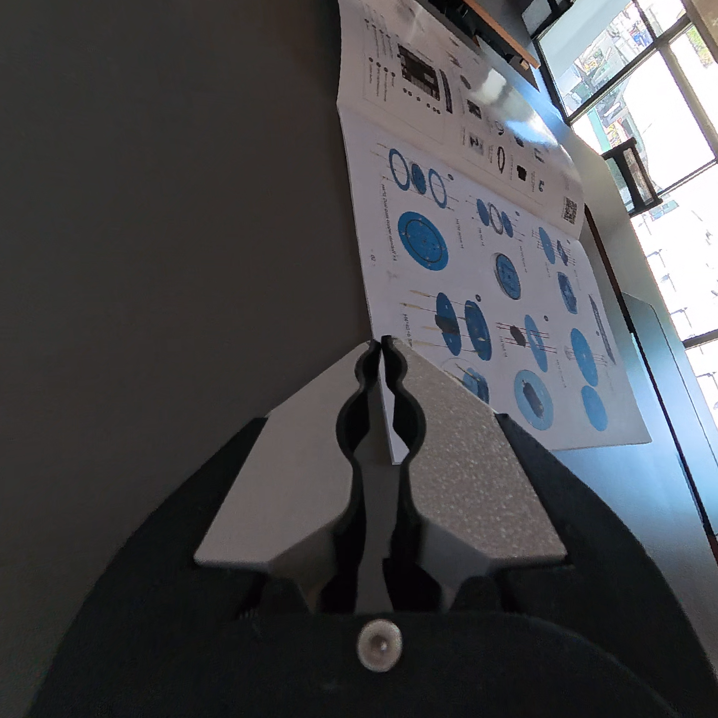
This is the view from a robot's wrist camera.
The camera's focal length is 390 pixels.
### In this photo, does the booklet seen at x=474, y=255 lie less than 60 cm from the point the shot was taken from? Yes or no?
yes

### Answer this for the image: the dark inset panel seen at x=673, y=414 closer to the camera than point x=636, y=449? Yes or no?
no

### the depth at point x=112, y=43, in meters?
0.16 m

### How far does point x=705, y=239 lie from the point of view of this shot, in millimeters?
2775 mm

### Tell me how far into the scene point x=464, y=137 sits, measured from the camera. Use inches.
12 in

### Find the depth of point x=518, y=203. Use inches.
13 in

